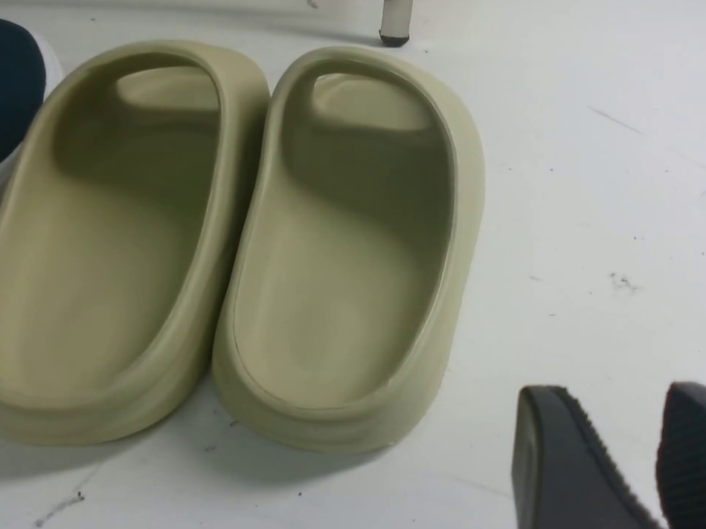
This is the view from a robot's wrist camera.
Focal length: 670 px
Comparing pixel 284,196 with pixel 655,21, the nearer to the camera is pixel 284,196.
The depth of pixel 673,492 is 0.11 m.
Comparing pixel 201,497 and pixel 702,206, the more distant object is pixel 702,206.
